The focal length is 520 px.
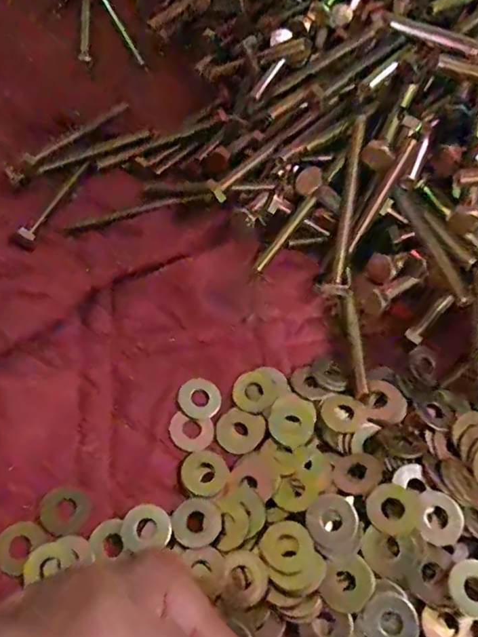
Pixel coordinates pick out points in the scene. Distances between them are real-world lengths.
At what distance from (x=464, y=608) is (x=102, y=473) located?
18.5 cm

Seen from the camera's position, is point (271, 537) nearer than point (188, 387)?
Yes

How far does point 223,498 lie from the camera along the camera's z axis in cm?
27.0

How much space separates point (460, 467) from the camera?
0.281m

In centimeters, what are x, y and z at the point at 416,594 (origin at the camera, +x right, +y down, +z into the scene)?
(8.3, 12.9, 25.1)

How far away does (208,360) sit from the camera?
31.2 centimetres

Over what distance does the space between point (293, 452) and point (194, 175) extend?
0.217m

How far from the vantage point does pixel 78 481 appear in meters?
0.267

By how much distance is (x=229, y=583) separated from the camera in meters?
0.250

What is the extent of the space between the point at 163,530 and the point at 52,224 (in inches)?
8.13

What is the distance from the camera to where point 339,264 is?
0.327 metres

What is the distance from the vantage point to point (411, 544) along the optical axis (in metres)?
0.254

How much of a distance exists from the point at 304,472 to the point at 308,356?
0.070m

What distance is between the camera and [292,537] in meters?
0.259

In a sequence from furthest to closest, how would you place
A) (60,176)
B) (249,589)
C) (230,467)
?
(60,176) > (230,467) > (249,589)

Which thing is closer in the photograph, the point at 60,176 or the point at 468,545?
the point at 468,545

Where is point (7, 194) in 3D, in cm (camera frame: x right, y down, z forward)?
(-15.8, -8.5, 34.9)

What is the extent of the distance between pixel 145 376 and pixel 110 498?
0.069m

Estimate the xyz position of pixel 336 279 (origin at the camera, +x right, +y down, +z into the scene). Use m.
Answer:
(0.060, -0.025, 0.329)

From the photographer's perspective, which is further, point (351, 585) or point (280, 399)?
point (280, 399)

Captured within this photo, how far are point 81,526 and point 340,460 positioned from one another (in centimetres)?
13.8

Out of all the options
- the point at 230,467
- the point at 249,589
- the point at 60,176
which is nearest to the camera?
the point at 249,589

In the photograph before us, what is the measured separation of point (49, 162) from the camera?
366 millimetres
